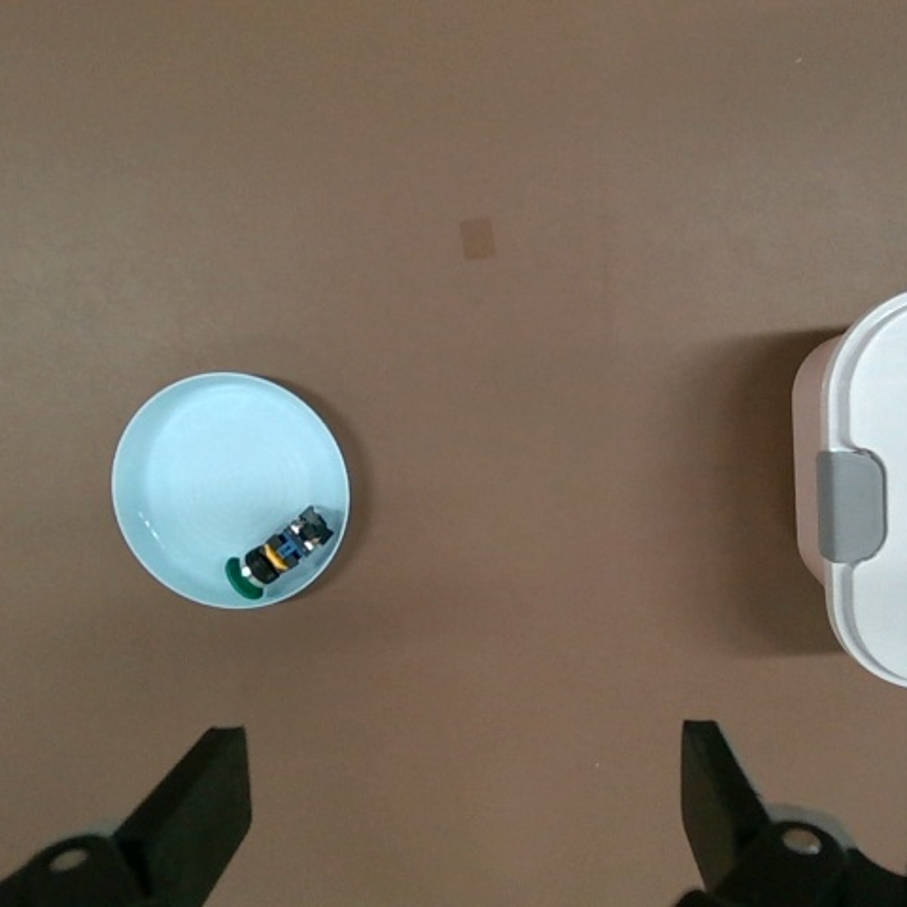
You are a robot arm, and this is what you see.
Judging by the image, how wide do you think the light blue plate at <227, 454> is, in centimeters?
18.4 cm
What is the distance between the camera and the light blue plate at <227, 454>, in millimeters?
574 mm
